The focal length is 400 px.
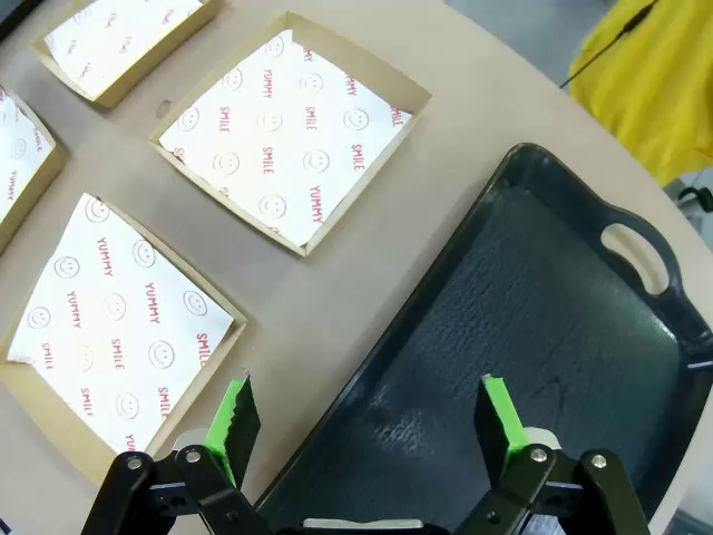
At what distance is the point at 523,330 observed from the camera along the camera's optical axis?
263mm

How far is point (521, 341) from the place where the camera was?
0.262 meters

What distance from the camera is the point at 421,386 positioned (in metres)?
0.247

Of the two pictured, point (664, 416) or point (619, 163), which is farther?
point (619, 163)

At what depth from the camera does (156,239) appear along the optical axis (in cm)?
23.4

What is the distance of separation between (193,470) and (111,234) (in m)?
0.192

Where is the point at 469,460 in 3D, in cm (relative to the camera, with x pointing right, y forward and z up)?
(7.5, 24.3, -12.3)

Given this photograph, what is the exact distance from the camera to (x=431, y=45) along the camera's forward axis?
303 mm

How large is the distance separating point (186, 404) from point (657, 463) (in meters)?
0.381

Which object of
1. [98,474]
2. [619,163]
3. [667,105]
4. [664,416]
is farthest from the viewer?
[667,105]

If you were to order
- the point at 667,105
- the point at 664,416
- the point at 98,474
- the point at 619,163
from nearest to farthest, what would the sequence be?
the point at 98,474
the point at 664,416
the point at 619,163
the point at 667,105

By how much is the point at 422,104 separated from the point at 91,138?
0.253 metres

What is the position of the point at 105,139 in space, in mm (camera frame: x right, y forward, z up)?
(-191, 252, 103)

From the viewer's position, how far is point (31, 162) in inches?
9.47

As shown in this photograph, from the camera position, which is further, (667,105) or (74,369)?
(667,105)

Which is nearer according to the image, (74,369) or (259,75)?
(74,369)

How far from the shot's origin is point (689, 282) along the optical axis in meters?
0.303

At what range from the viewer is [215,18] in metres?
0.282

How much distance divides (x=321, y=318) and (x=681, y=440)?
1.084ft

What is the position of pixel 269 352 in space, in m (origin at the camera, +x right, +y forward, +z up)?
(-0.055, 0.245, -0.048)

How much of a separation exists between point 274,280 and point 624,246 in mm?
280

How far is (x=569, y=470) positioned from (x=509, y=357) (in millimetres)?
183

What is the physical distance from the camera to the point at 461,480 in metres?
0.240
